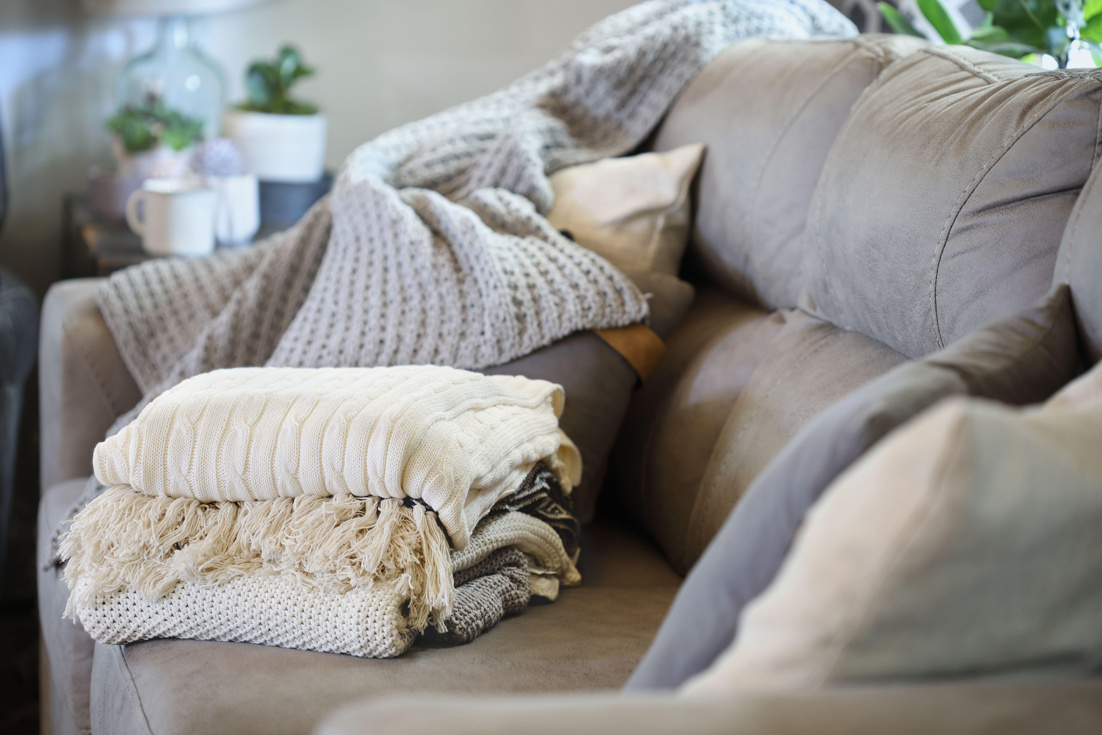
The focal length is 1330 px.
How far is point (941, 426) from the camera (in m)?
0.836
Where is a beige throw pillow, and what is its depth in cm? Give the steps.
Pixel: (629, 207)
Opposite edges: (548, 214), (689, 204)
Apparent size = sqrt((689 - 548)**2 + (214 - 204)**2) = 141 px
Actual size ~ 17.2 cm
Distance = focal length * actual size / apparent size = 1330 * 17.2 / 141 = 162.2 cm
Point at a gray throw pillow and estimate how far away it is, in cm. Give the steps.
Pixel: (829, 451)
Opposite edges: (627, 685), (1067, 289)
Apparent size = sqrt((1067 - 627)**2 + (685 - 289)**2) = 592 px
Actual size ~ 42.0 cm
Distance = focal length * actual size / apparent size = 1330 * 42.0 / 592 = 94.4 cm
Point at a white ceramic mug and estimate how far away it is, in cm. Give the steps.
Pixel: (173, 216)
Opposite edges: (127, 202), (213, 229)
Apparent size = sqrt((213 - 127)**2 + (229 - 202)**2) = 90 px
Actual size ~ 12.9 cm
Distance = focal length * actual size / apparent size = 1330 * 12.9 / 90 = 190.6 cm
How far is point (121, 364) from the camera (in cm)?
161.6
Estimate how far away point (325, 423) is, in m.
1.184
